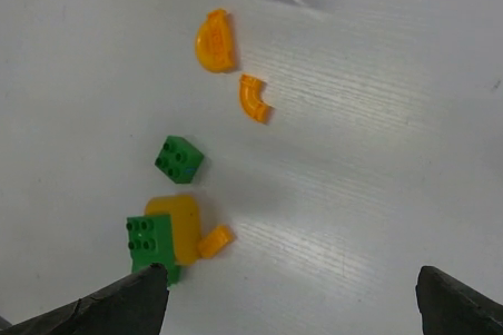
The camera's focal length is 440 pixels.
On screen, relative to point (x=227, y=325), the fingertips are higher.
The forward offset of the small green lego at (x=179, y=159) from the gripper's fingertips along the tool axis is 20.3 cm.
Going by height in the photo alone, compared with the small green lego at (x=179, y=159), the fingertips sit lower.
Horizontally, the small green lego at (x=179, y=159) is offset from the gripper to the left.
